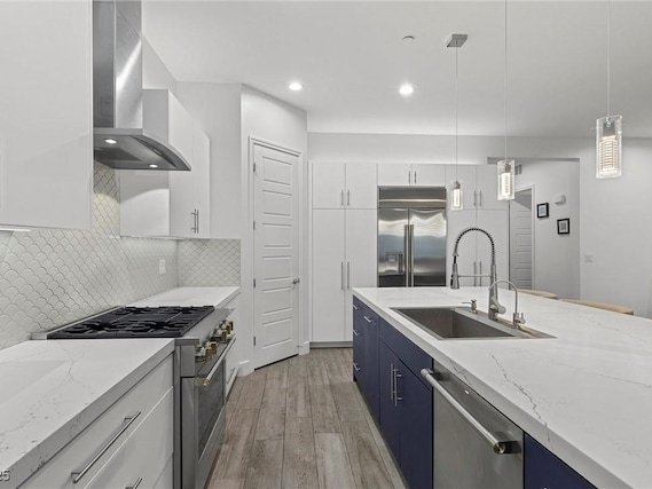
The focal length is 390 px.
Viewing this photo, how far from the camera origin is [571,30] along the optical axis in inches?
117

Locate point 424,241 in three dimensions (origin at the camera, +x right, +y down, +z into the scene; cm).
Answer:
(126, -4, 506)

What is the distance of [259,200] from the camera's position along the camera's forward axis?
12.9ft

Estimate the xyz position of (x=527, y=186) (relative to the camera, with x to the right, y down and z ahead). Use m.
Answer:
(3.24, -0.94, 6.43)

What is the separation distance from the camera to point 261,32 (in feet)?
9.50

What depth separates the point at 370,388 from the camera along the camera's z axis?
2787 mm

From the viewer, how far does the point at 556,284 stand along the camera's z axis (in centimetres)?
612

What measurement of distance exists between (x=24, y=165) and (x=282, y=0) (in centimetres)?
208

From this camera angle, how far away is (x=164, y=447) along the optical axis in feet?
4.96

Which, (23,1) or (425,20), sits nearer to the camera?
(23,1)

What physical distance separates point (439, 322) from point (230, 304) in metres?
1.71

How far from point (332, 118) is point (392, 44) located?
6.18 feet

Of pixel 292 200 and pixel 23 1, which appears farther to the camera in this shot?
pixel 292 200

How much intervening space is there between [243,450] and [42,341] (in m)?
1.36

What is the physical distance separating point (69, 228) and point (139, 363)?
1.64ft

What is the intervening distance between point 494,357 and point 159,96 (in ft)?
7.50

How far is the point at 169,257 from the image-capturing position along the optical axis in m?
3.43

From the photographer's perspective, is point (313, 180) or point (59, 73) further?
point (313, 180)

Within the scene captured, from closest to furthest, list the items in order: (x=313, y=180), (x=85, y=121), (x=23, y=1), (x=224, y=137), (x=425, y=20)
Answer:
(x=23, y=1) < (x=85, y=121) < (x=425, y=20) < (x=224, y=137) < (x=313, y=180)

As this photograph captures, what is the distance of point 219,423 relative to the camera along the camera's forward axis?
2291mm

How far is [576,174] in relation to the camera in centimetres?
596

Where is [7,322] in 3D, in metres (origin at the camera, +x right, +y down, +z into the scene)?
(-1.23, 0.30, 1.46)

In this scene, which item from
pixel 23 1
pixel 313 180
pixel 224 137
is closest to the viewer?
pixel 23 1
